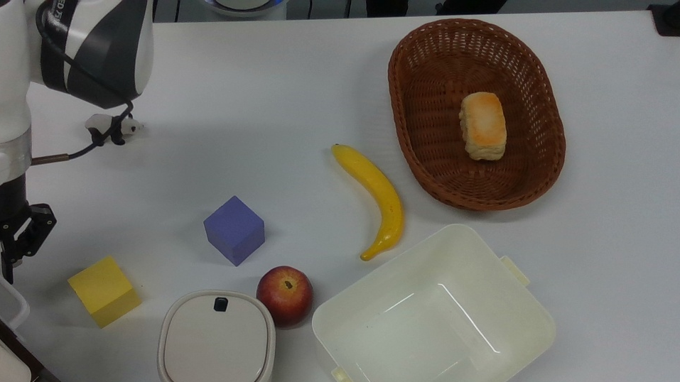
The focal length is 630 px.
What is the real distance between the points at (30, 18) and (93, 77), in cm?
7.2
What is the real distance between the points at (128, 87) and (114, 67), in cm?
2.6
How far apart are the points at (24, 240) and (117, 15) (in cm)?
28.9
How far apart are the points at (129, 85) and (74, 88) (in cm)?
5.1
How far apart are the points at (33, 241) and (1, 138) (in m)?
0.178
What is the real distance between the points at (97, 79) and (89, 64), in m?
0.015
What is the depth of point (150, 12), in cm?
61.7
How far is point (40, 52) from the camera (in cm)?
57.7
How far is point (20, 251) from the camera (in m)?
0.722
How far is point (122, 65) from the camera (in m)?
0.585
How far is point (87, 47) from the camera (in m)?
0.574
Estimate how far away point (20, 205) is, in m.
0.649
